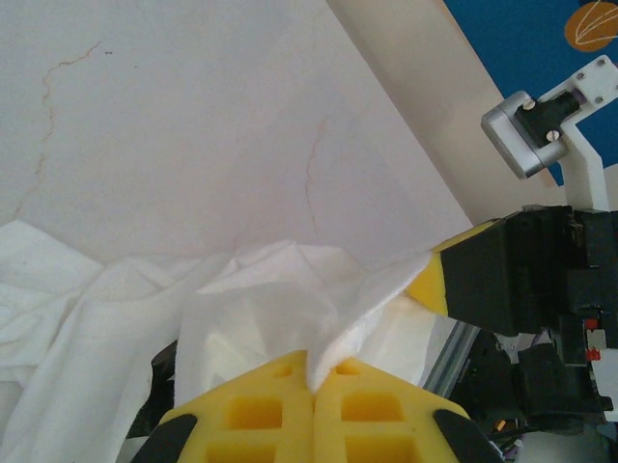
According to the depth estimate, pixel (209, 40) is 43.3 cm from the camera.
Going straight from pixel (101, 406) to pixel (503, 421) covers 45.9 cm.
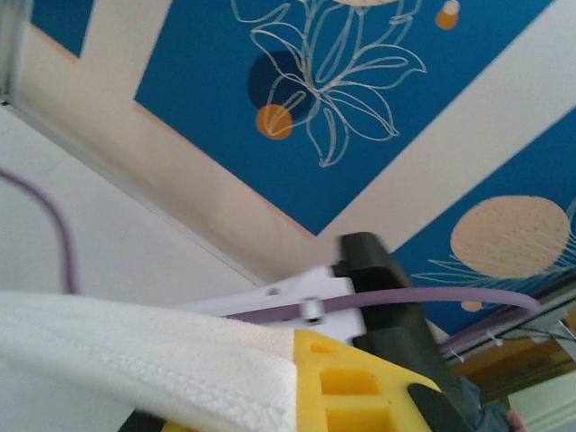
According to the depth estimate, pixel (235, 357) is 7.5 cm from the camera.
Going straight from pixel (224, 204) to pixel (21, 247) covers 32.7 cm.
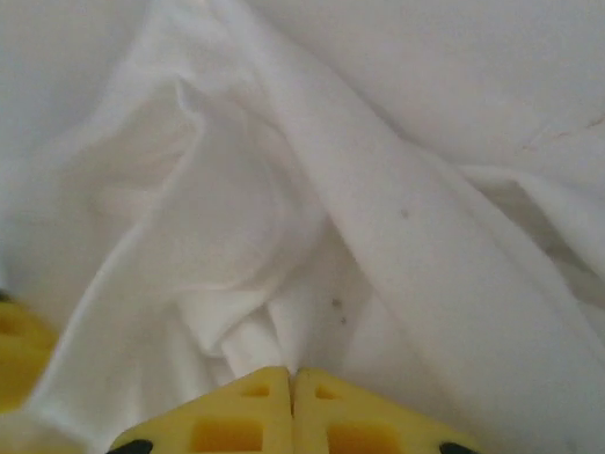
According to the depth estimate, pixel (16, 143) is 25.2 cm from the camera.
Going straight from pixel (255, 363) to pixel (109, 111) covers 13.3 cm.
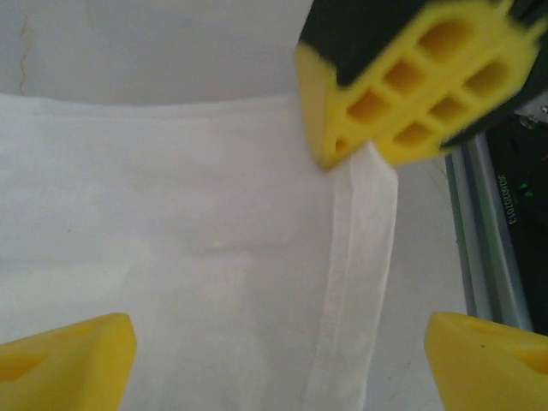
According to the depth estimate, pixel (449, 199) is 23.2 cm from the camera.
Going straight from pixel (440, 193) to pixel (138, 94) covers 21.9 cm.
